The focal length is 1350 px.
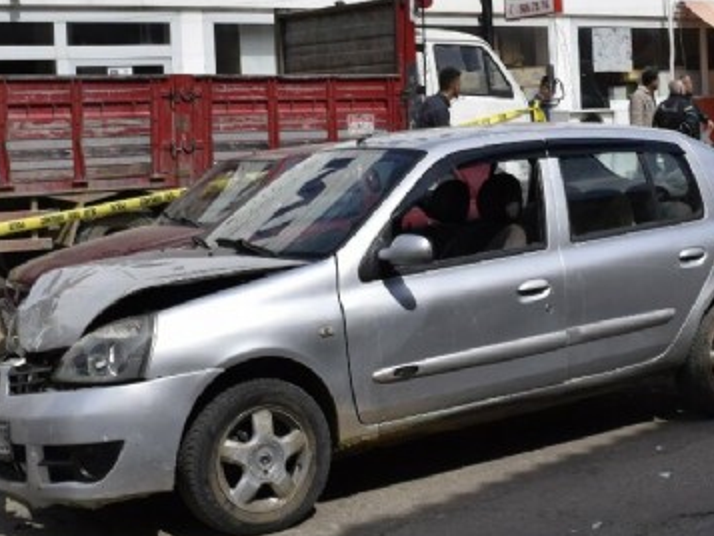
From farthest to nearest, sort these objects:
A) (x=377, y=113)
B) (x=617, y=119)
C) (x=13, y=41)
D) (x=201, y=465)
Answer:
(x=617, y=119)
(x=13, y=41)
(x=377, y=113)
(x=201, y=465)

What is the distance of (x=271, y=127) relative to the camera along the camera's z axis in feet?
39.1

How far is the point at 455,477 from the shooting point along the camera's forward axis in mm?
6103

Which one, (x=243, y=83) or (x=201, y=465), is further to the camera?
(x=243, y=83)

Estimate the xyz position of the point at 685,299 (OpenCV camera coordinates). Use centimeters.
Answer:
(158, 15, 652)

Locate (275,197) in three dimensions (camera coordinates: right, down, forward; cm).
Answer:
(-39, -34, 641)

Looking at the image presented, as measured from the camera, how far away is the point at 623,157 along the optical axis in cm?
655

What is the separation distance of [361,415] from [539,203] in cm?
136

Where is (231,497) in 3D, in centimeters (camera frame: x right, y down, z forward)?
(-49, 89, 524)

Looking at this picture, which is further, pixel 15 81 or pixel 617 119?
pixel 617 119

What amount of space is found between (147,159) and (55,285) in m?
5.72

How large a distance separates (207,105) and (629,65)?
44.7 feet

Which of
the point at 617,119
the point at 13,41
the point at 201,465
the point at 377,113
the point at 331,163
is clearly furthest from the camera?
the point at 617,119

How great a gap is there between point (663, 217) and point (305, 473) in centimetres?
233

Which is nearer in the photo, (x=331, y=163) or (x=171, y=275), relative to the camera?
(x=171, y=275)

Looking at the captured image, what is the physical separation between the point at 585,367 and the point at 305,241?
145cm

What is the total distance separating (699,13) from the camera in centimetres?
2414

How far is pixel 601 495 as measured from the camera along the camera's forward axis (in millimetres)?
5699

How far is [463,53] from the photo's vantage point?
14.0 meters

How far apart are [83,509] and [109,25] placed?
1236cm

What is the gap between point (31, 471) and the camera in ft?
16.9

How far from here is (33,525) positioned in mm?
5707

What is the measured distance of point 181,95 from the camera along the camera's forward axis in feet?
37.6
